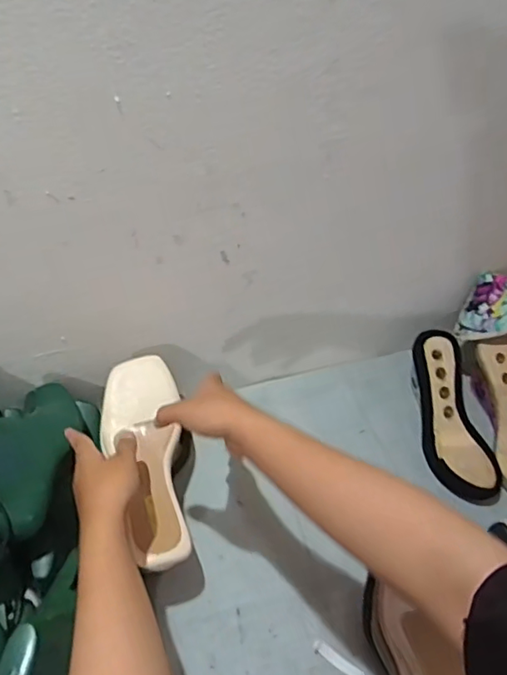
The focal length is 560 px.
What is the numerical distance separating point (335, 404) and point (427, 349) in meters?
0.145

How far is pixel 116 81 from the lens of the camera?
47.8 cm

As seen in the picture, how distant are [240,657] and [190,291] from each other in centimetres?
40.3

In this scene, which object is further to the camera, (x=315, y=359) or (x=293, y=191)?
(x=315, y=359)

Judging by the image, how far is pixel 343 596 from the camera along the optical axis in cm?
59.4

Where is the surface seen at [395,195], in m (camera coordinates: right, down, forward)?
(0.157, -0.150, 0.629)

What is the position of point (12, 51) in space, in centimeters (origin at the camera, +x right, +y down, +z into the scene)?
(-16.7, -19.7, 44.6)

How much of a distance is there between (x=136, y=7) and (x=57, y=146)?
12.5cm

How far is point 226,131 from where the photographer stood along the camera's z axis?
1.729ft

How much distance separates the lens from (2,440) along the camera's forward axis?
56.7cm

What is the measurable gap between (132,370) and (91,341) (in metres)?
0.061

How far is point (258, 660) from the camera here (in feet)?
1.831

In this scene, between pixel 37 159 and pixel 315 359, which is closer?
pixel 37 159

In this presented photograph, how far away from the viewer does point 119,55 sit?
464 millimetres

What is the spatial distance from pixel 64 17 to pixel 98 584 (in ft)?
1.329

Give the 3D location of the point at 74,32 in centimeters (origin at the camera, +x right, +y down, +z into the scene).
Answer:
(-12.4, -21.1, 44.6)

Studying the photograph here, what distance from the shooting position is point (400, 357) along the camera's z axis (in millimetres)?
764

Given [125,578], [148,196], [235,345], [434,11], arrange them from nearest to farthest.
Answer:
1. [125,578]
2. [434,11]
3. [148,196]
4. [235,345]

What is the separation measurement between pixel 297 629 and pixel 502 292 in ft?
1.602

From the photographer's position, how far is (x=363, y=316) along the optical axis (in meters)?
0.730

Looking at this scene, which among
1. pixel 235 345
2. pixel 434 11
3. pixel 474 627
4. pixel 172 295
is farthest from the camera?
pixel 235 345

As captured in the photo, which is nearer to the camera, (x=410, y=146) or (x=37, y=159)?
(x=37, y=159)

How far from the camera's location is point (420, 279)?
0.714m
